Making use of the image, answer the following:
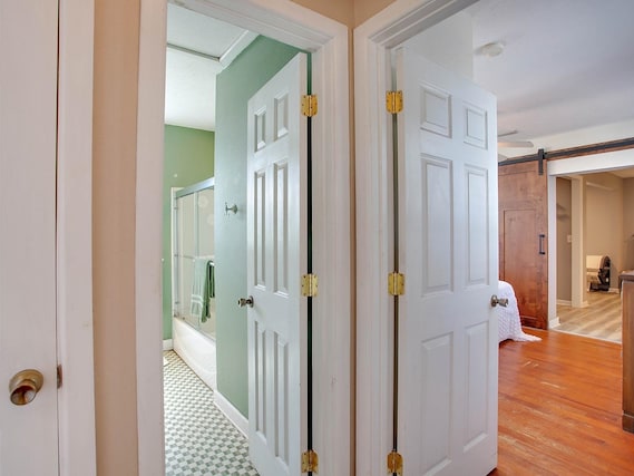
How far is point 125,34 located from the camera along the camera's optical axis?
34.6 inches

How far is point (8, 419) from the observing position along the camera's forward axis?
2.39ft

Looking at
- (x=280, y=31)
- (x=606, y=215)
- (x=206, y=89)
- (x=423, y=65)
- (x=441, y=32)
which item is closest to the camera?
(x=280, y=31)

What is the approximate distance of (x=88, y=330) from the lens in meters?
0.81

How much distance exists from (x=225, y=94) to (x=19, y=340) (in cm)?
212

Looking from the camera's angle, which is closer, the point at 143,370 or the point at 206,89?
the point at 143,370

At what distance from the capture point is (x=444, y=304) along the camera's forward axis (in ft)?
5.00

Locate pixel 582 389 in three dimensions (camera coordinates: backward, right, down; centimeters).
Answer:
(-286, 214, 123)

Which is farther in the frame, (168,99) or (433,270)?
(168,99)

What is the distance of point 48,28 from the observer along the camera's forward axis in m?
0.77

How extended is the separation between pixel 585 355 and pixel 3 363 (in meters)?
4.65

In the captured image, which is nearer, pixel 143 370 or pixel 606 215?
pixel 143 370

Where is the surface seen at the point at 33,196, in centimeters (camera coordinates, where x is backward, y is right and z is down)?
(-76, -65, -10)

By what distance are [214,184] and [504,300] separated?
2.12m

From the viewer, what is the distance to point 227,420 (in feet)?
7.61

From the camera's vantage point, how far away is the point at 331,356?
133 centimetres

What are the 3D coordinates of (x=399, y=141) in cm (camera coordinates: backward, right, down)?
(-135, 32, -38)

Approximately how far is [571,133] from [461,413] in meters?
4.52

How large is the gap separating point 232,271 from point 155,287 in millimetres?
1384

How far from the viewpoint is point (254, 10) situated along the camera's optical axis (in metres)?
1.12

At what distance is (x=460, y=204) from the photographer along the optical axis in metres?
1.61

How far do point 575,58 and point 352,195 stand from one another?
8.51 feet

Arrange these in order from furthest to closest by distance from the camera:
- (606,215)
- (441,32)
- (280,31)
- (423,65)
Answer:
(606,215) > (441,32) > (423,65) > (280,31)
